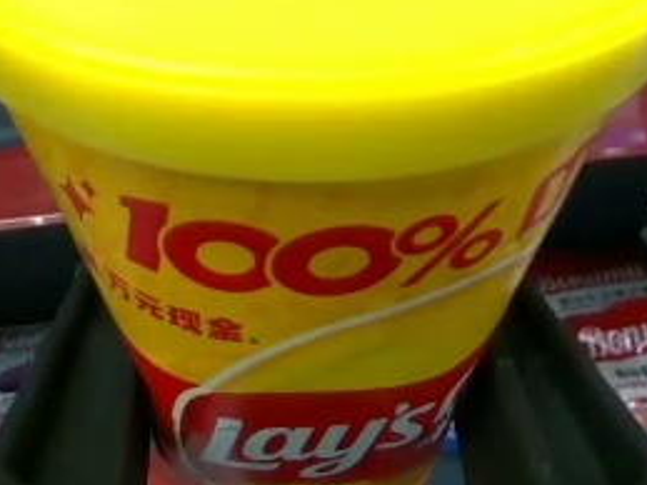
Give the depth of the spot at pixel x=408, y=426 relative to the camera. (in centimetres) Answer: Looks like 8.9 centimetres.
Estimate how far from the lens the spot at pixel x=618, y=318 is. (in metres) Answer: Looks like 0.758 metres.
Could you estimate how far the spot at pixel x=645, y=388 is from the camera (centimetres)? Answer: Roughly 71.6 centimetres.
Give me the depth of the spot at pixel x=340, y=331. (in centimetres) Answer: Roughly 7.0 centimetres from the viewpoint.
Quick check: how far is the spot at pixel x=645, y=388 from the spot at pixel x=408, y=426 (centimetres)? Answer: The distance is about 68.8 centimetres.
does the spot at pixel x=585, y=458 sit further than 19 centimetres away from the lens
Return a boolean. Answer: False
